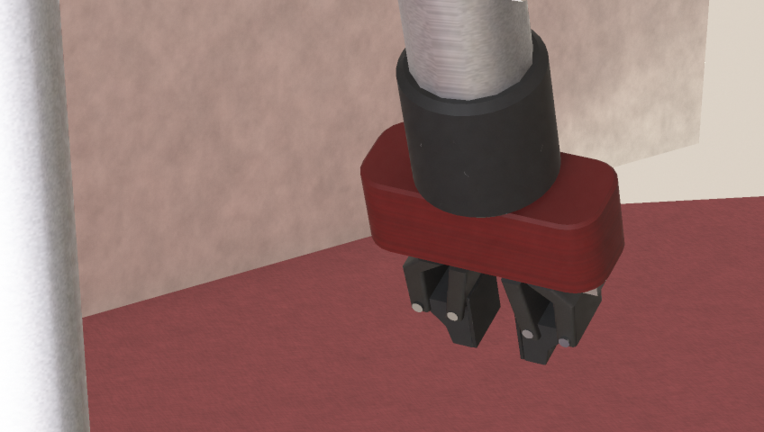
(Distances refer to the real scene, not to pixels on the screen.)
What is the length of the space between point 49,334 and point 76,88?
4368 millimetres

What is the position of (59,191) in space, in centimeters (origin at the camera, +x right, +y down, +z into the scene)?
(-8.6, -0.7, 82.4)

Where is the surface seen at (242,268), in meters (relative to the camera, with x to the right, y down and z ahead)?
(-0.252, 0.095, 5.595)

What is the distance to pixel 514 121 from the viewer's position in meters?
1.101

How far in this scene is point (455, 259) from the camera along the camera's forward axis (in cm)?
116.1

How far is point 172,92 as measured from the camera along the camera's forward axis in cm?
535.5

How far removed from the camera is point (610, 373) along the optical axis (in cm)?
513.7

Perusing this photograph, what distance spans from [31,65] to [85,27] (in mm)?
4385

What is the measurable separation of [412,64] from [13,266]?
31.0 centimetres

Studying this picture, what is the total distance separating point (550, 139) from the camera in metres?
1.124

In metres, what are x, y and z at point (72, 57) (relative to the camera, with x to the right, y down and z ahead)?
(-0.515, -0.265, 5.152)

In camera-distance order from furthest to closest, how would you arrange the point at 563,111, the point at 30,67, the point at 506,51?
the point at 563,111
the point at 506,51
the point at 30,67

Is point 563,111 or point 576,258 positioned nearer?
point 576,258

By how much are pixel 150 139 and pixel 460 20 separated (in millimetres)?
4289

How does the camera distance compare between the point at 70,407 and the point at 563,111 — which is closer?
the point at 70,407

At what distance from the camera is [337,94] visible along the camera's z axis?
569.3 centimetres

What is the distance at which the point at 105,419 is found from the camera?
481.7 cm

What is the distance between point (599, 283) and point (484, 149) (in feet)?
0.254

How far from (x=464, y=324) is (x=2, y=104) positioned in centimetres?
42.3

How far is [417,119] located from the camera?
3.635 feet

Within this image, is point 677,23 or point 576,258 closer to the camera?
point 576,258

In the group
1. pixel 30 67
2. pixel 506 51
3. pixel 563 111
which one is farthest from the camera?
pixel 563 111

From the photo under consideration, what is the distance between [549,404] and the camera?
497.3 cm
